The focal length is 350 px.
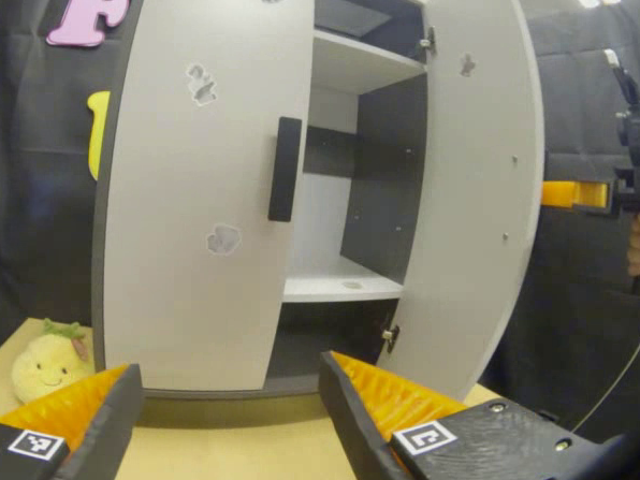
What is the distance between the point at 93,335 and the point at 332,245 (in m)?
0.670

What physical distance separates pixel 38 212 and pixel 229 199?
2.290ft

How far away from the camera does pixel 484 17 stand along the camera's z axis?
0.405m

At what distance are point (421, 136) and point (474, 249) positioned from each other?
29.2 centimetres

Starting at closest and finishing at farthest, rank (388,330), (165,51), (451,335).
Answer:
(165,51)
(451,335)
(388,330)

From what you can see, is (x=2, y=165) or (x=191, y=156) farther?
(x=2, y=165)

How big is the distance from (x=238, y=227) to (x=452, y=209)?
1.197ft

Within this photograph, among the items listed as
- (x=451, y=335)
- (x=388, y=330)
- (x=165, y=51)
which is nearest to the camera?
(x=165, y=51)

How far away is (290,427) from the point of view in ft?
2.130

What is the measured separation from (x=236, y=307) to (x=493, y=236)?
0.418 m

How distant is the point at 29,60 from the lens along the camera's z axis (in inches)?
23.81

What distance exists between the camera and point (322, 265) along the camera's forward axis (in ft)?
2.750

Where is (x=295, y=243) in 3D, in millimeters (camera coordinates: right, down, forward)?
(-64, 10, 913)

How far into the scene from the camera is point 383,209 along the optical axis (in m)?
0.797

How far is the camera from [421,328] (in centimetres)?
62.8

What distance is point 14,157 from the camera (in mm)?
651

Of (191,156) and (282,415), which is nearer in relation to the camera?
(191,156)

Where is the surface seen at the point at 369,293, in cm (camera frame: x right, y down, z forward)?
(10.3, 12.1, 67.7)

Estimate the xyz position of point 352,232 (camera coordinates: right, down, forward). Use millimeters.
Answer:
(89, -21, 924)

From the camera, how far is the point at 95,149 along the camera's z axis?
769mm

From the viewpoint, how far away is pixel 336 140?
2.873 feet

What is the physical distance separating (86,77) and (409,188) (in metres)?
0.944

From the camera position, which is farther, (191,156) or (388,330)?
(388,330)
